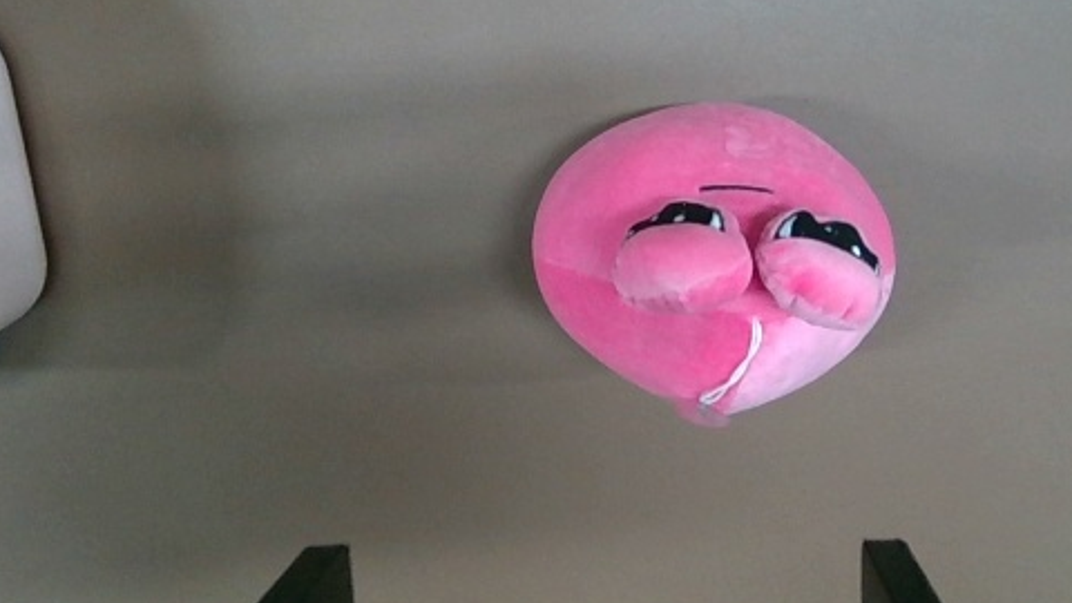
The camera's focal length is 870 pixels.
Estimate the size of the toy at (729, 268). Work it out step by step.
Real span: about 16.1 cm
Edges: (597, 136), (828, 367)
Span in the image = sqrt((828 - 597)^2 + (367 - 136)^2) = 327 px
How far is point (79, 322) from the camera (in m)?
0.534
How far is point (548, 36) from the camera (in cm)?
48.6
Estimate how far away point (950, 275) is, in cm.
52.5
